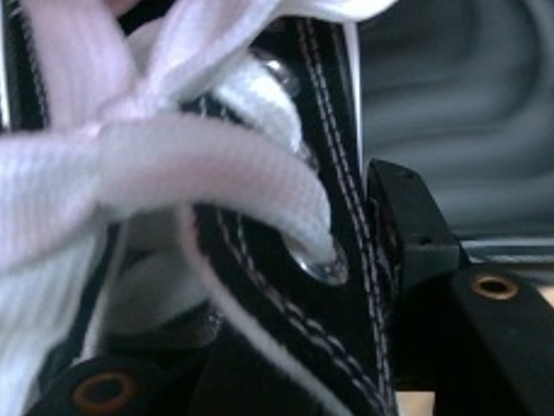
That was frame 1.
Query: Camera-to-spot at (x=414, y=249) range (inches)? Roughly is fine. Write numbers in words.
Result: Three inches
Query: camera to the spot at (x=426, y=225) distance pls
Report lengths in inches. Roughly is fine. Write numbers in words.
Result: Three inches
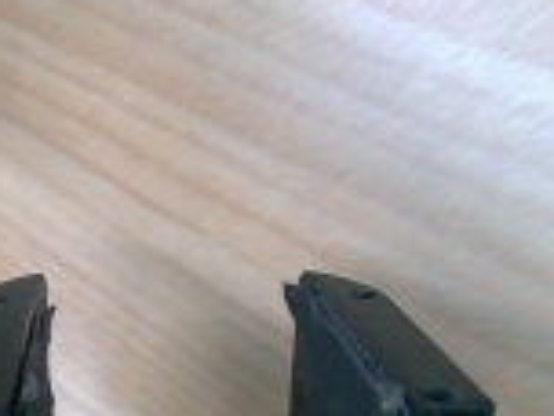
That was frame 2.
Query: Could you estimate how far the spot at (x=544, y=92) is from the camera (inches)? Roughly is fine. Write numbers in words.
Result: Five inches
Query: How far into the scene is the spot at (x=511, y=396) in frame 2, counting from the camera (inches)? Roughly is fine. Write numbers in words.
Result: Five inches
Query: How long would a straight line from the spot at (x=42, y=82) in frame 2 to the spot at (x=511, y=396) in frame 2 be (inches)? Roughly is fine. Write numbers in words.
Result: Four inches
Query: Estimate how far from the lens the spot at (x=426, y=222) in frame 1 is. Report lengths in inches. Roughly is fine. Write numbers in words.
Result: Three inches
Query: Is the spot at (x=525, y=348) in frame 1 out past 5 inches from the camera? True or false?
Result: False
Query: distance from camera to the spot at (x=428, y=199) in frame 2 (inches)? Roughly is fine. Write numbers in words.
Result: Five inches
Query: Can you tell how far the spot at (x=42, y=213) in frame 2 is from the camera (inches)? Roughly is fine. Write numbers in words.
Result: Five inches
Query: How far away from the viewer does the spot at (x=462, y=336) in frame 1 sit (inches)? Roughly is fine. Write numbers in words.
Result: Three inches
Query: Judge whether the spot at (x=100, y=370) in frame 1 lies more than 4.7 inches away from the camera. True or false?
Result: False
